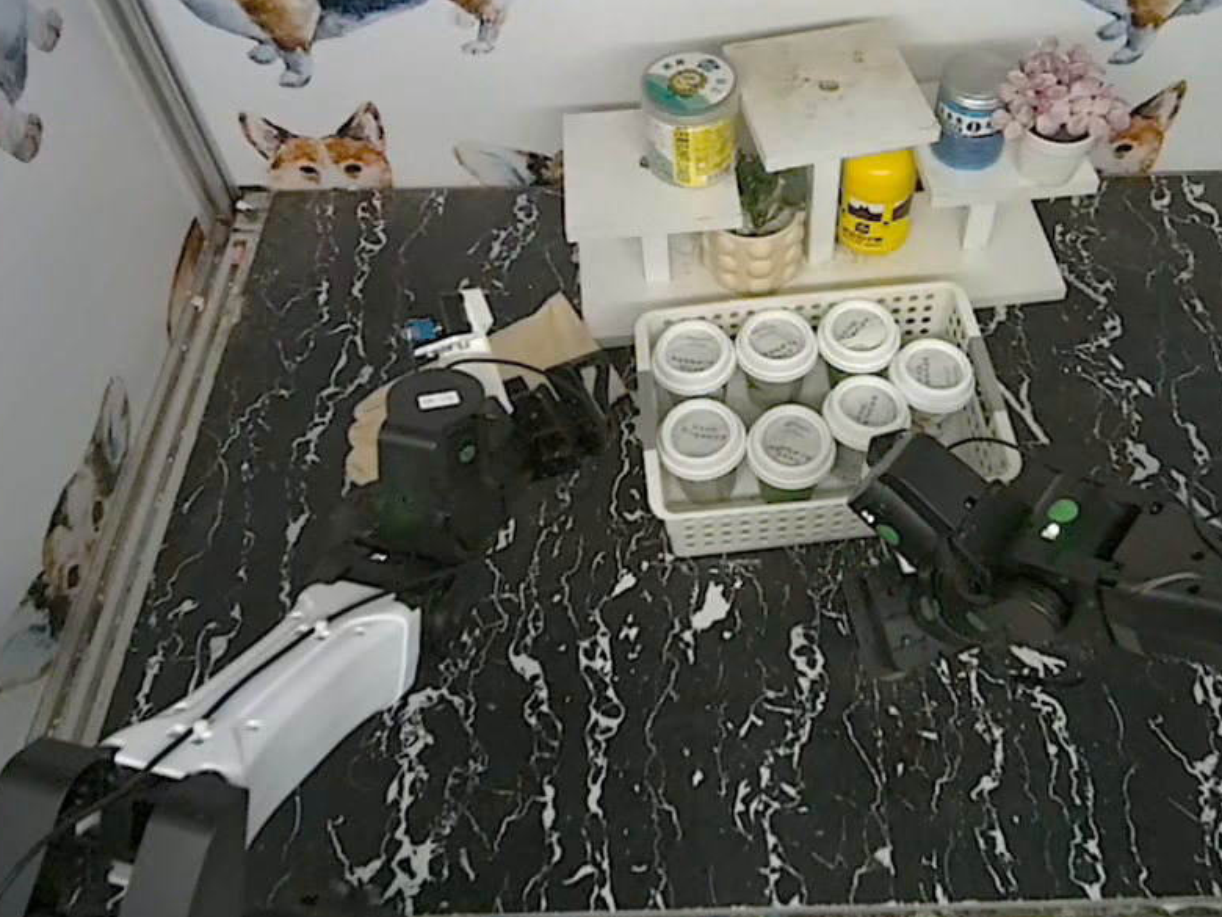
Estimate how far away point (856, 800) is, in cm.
84.4
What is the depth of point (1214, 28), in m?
1.141
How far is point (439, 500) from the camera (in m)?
0.671
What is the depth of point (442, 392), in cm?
68.9
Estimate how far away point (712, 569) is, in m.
0.962
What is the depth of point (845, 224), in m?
1.125
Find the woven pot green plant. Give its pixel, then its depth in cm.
(763, 250), 107.7 cm
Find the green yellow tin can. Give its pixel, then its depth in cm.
(691, 97), 96.5 cm
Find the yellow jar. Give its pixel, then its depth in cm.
(878, 187), 108.6 cm
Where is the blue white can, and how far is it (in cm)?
(967, 135), 100.1 cm
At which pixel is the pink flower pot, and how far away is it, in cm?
(1053, 104), 94.3 cm
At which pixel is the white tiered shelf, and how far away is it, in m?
(840, 190), 1.087 m
